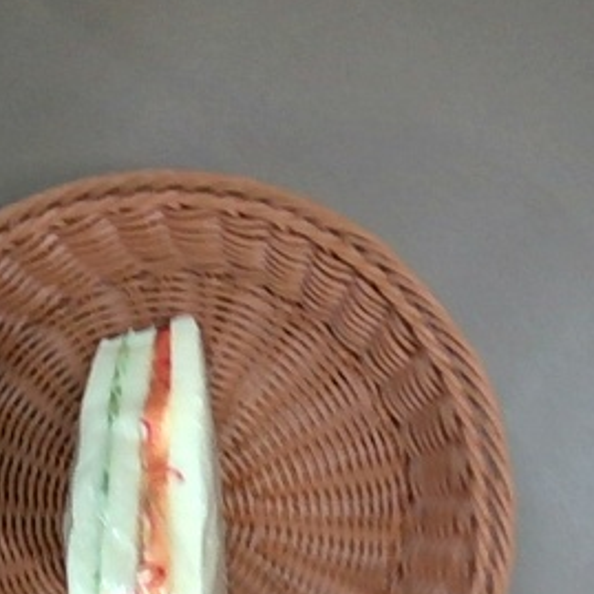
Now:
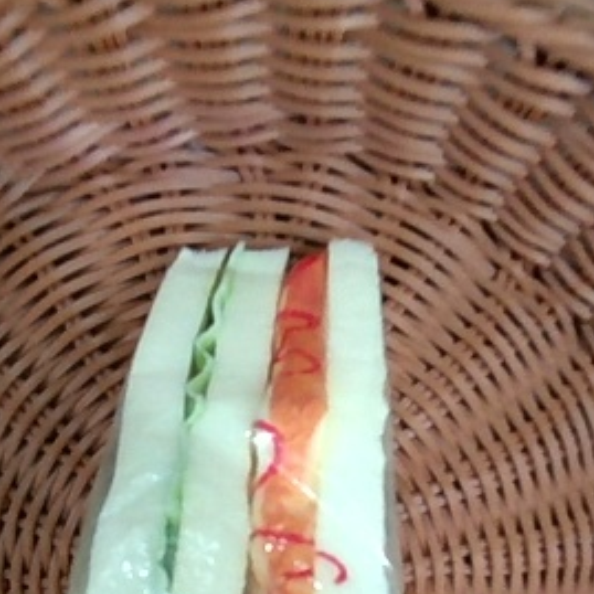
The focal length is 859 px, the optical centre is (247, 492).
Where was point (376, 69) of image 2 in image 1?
[171, 232]
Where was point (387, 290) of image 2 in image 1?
[213, 334]
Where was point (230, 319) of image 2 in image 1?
[127, 372]
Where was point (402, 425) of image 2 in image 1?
[245, 402]
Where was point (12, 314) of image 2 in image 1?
[28, 390]
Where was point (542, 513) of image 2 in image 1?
[330, 436]
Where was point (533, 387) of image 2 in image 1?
[309, 366]
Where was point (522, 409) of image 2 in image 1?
[307, 379]
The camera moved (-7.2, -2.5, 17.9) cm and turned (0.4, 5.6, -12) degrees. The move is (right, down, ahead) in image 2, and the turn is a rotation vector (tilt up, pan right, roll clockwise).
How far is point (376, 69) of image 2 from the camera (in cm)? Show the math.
In image 1: (171, 232)
Lens distortion: small
Without the rotation = (171, 232) rotated by (-0.4, -5.6, 12) degrees = (142, 217)
Shift in x = 142 - 376 = -234 px
Pixels from centre = 142 - 247 = -105 px
Depth = (focal length × move right - pixels from centre × move ahead) / shift = (859 × (-7.2) - (-105) × 17.9) / (-234) = (-6184.8 - (-1879.5)) / (-234) = -4305.3 / (-234) = 18.4 cm
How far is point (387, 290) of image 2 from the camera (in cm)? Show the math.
In image 1: (213, 334)
Lens distortion: small
Without the rotation = (213, 334) rotated by (-0.4, -5.6, 12) degrees = (162, 327)
Shift in x = 162 - 387 = -225 px
Pixels from centre = 162 - 247 = -85 px
Depth = (focal length × move right - pixels from centre × move ahead) / shift = (859 × (-7.2) - (-85) × 17.9) / (-225) = (-6184.8 - (-1521.5)) / (-225) = -4663.3 / (-225) = 20.7 cm
